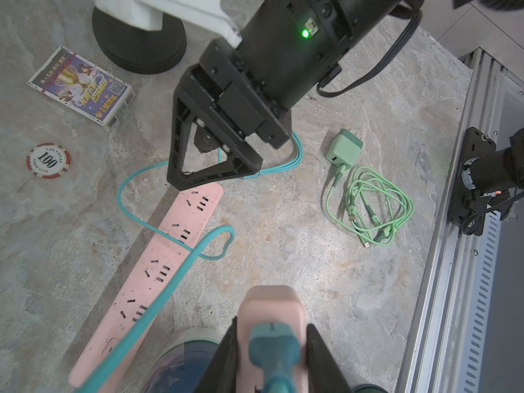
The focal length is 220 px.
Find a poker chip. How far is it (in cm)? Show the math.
Location: (49, 157)
Opposite edges: (40, 176), (56, 145)
Size in the image = √((56 - 40)² + (176 - 145)²) = 35 px
Actual size ≈ 3.7 cm
Depth = focal length · actual size / size in the image = 220 · 3.7 / 35 = 23.3 cm
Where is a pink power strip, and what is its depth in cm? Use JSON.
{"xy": [162, 257], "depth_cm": 23.8}
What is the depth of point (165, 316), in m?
0.252
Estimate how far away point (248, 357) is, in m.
0.072
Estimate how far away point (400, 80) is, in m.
0.428
